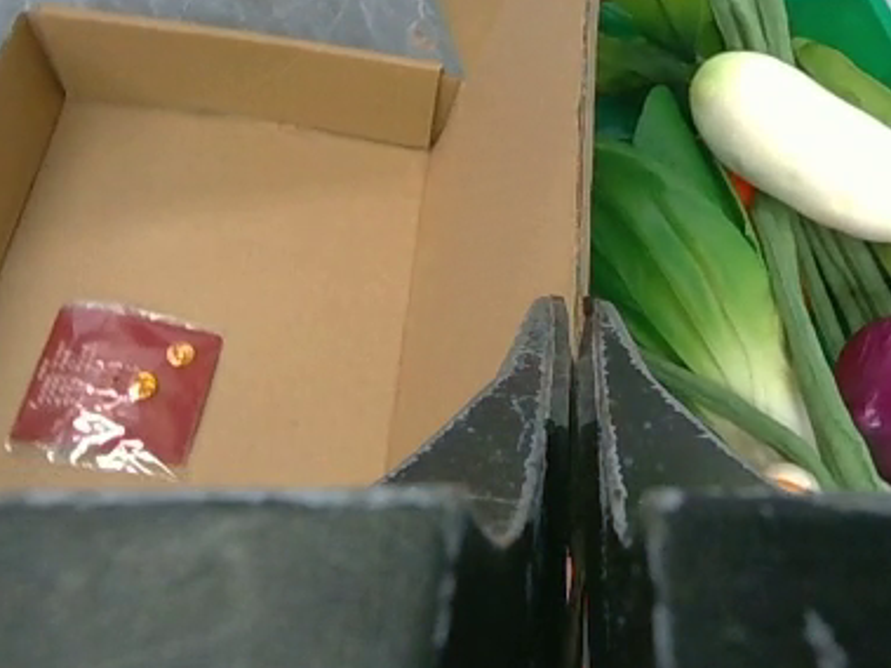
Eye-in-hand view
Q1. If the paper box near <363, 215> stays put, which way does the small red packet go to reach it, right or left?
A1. right

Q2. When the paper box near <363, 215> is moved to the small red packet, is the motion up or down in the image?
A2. down

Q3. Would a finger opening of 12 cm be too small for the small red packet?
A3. no

